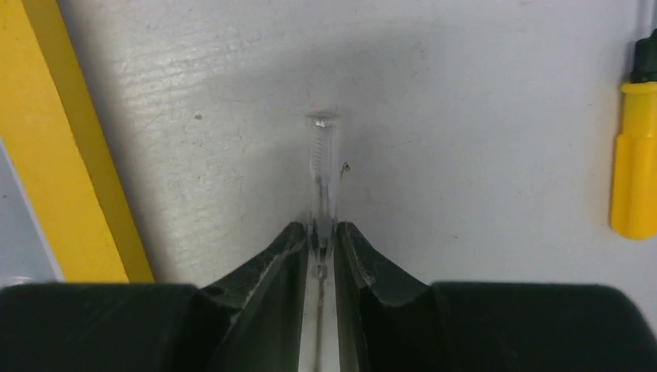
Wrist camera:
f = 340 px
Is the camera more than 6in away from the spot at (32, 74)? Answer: No.
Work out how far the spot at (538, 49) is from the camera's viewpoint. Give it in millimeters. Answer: About 149mm.
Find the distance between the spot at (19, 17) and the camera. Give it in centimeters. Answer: About 9cm.
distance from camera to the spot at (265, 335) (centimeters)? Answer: About 7cm.
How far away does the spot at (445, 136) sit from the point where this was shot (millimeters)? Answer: About 152mm.
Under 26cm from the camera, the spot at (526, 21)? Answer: Yes.
